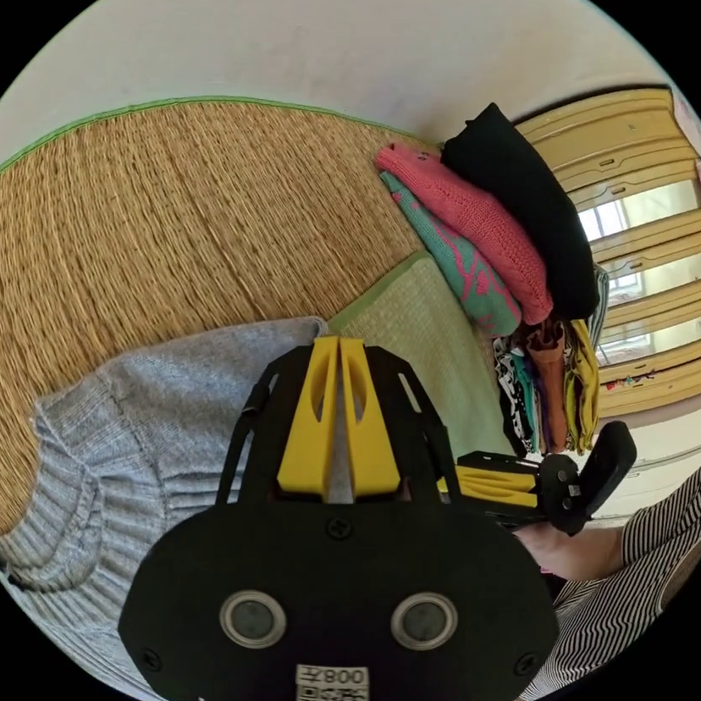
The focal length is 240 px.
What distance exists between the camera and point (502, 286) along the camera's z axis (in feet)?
1.147

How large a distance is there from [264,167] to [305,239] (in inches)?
3.44

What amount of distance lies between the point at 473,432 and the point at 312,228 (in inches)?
16.06

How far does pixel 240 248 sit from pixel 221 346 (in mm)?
82

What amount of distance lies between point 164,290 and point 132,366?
55 mm

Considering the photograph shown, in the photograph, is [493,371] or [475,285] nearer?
[475,285]

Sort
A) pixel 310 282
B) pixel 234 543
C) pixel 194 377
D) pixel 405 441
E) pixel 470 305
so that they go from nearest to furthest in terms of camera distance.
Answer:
pixel 234 543 → pixel 405 441 → pixel 194 377 → pixel 310 282 → pixel 470 305

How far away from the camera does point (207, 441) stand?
0.121 metres

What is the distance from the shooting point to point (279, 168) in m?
0.191

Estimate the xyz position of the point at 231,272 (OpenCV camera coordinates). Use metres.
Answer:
(-0.087, -0.058, 0.156)

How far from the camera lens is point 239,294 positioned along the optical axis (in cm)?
15.9

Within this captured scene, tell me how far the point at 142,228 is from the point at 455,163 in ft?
1.355

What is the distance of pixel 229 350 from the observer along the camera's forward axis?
0.137 m

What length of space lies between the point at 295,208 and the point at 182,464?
8.95 inches

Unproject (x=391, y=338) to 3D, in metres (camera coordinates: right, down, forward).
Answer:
(0.045, -0.013, 0.258)

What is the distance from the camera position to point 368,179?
29.2cm

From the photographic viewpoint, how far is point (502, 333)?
0.394 m

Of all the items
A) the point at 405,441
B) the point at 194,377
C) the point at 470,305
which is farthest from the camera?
the point at 470,305

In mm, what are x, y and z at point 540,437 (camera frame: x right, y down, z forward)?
(525, 237, 508)

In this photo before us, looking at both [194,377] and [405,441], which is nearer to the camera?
[405,441]

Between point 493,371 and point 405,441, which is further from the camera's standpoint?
point 493,371

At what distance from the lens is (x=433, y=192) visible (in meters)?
0.294

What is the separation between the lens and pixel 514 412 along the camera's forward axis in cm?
50.7
